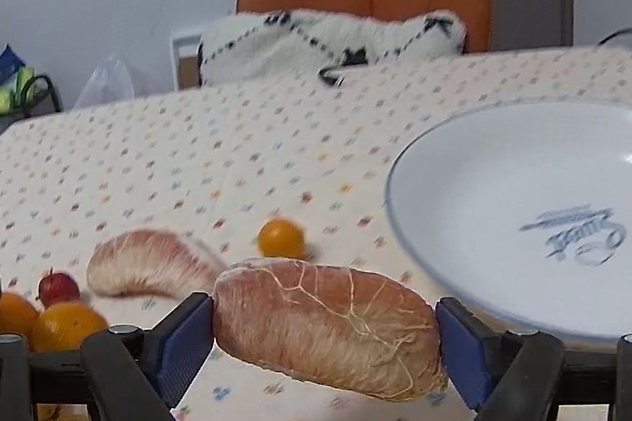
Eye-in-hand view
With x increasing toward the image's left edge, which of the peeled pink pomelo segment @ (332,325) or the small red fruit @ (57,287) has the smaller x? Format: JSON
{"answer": "the peeled pink pomelo segment"}
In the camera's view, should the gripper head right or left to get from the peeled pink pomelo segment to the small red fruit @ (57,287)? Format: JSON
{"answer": "left"}
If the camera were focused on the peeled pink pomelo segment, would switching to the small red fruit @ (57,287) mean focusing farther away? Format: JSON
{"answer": "yes"}
